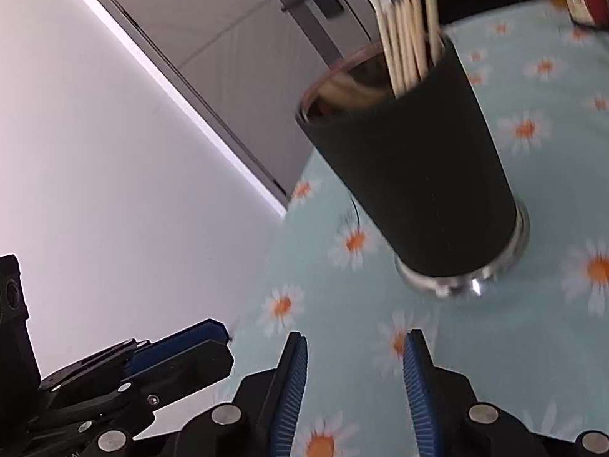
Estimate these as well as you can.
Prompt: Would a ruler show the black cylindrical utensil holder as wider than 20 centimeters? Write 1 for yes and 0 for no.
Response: 0

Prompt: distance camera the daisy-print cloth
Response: Roughly 20.6 centimeters.

